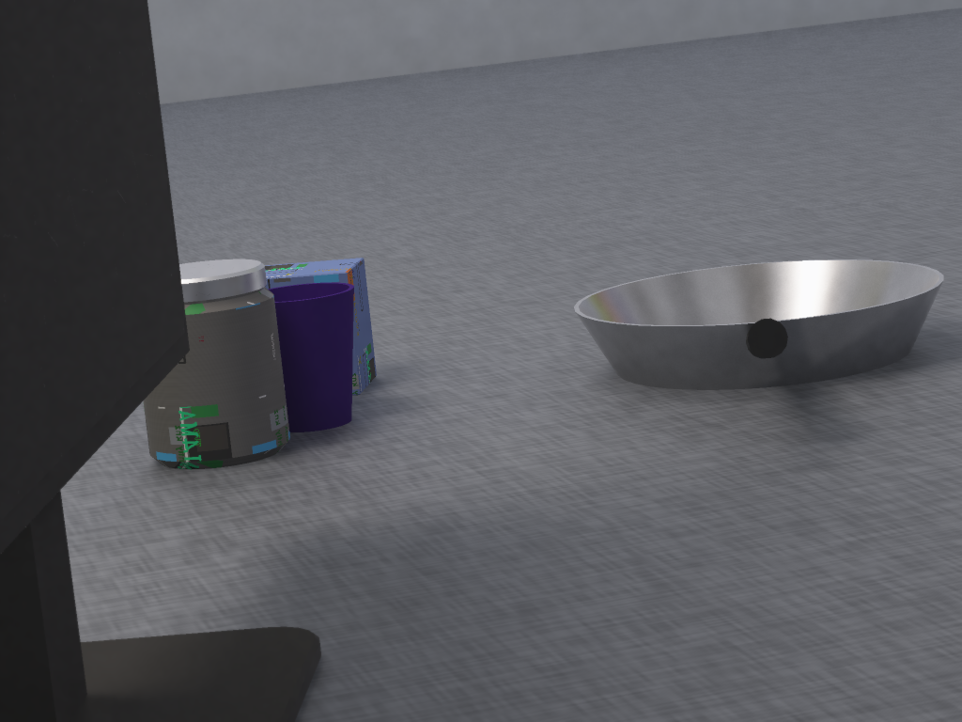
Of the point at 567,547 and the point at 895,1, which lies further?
the point at 895,1

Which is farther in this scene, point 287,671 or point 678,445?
point 678,445

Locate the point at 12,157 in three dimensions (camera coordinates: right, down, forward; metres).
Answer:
(-0.179, -0.078, 1.010)

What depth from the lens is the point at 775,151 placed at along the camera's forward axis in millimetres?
2918

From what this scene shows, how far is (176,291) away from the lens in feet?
4.317

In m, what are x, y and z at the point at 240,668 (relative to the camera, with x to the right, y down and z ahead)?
(-0.101, 0.129, 1.112)

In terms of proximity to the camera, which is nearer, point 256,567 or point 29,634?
point 29,634

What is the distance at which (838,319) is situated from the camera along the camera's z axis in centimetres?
161.3

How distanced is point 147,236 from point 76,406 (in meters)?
0.194

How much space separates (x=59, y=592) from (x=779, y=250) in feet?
3.991

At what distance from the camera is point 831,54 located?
4.190 metres

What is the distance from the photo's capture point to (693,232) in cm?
235.0

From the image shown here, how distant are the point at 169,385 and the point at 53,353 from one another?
1.667ft

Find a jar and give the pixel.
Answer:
(222, 373)

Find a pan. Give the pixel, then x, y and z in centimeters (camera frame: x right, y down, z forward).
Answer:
(754, 301), at (18.9, -4.1, 182.8)

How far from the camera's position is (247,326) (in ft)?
5.100

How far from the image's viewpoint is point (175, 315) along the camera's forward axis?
1.308 metres

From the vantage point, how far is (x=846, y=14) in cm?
494.0

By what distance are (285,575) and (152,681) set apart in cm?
19.7
